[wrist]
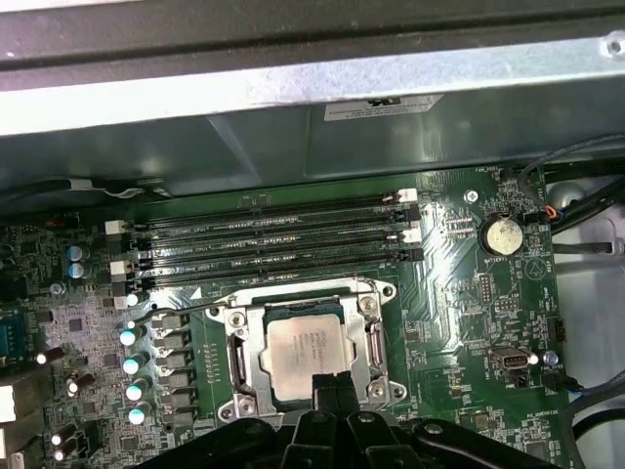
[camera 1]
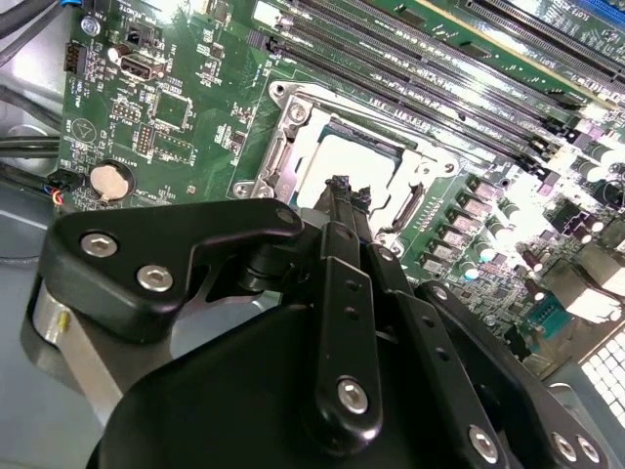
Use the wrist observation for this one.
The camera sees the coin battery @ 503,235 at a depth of 0.21 meters.
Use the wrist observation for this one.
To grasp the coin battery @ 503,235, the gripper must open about 0.02 meters.
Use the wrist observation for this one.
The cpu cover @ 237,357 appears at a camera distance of 0.21 meters.
